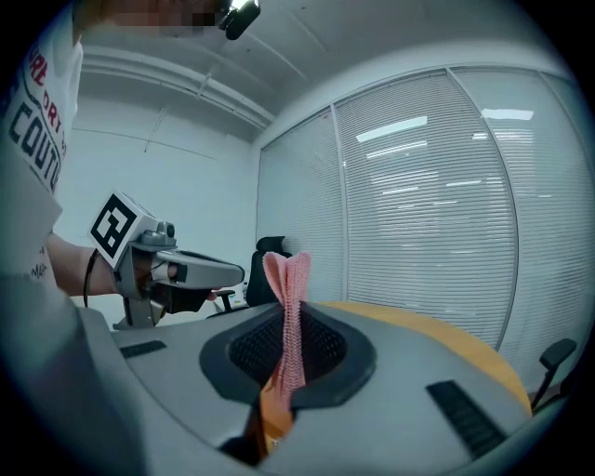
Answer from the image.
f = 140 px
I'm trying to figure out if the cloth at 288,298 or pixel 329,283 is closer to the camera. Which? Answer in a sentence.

That would be the cloth at 288,298.

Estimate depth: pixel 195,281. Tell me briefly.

129 mm.

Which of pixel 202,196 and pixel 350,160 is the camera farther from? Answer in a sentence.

Pixel 202,196 is more distant.

